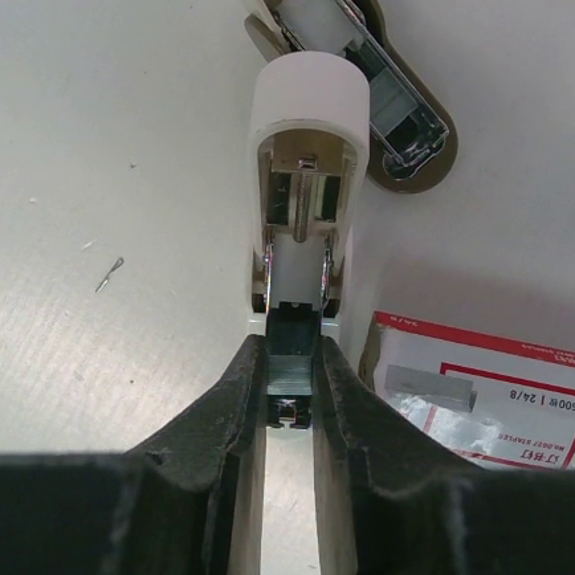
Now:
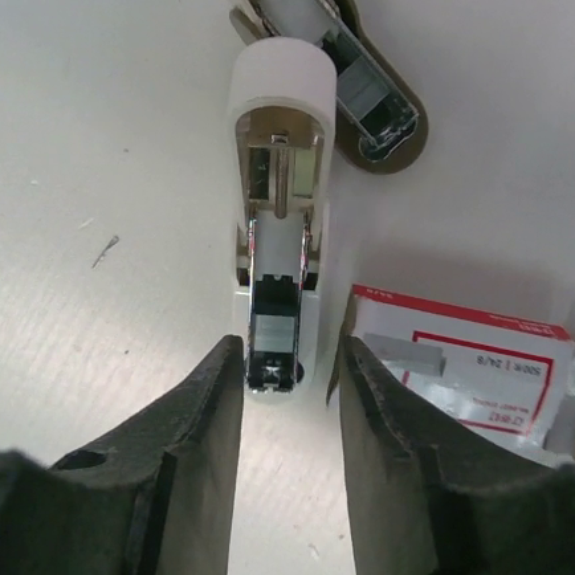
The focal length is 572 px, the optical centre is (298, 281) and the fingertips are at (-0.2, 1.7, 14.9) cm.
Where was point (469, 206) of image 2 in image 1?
[499, 227]
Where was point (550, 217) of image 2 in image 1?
out of view
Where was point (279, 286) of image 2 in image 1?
[297, 315]
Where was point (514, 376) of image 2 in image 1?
[550, 412]
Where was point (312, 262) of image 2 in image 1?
[332, 289]
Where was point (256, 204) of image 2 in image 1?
[274, 228]
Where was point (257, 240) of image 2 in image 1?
[274, 265]
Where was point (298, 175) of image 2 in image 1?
[320, 197]
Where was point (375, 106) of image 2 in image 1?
[402, 121]
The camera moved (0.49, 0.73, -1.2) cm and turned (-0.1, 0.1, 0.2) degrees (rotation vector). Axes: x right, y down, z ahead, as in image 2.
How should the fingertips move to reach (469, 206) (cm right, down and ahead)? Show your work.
In image 1: (499, 227)
Lens distortion: small
Without the rotation = (499, 227) rotated by (0.1, -0.1, -0.2) degrees = (498, 225)
Parallax in x = 498 - 469 = 29 px
Pixels from centre = 498 - 298 = 200 px
Depth = (focal length * move right - pixels from centre * move ahead) / parallax = (572 * 0.49 - 200 * (-1.2)) / 29 = (280.28 - (-240)) / 29 = 520.28 / 29 = 17.9 cm
Right of the camera = (x - centre x) * depth / focal length = (469 - 298) * 17.9 / 572 = 5.4 cm
Down from the camera = (y - centre y) * depth / focal length = (206 - 281) * 17.9 / 572 = -2.3 cm
From the fingertips = (right, down, depth) - fingertips = (5.4, -2.3, 17.9) - (-0.2, 1.7, 14.9) = (5.6, -4.0, 3.0) cm
Between the fingers? no
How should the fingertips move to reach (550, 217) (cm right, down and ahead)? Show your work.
In image 1: out of view, so can't triangulate
Depth: about 17.9 cm
Right of the camera = (x - centre x) * depth / focal length = (550 - 298) * 17.9 / 572 = 7.9 cm
Down from the camera = (y - centre y) * depth / focal length = (217 - 281) * 17.9 / 572 = -2.0 cm
From the fingertips = (right, down, depth) - fingertips = (7.9, -2.0, 17.9) - (-0.2, 1.7, 14.9) = (8.1, -3.7, 3.0) cm
Between the fingers? no
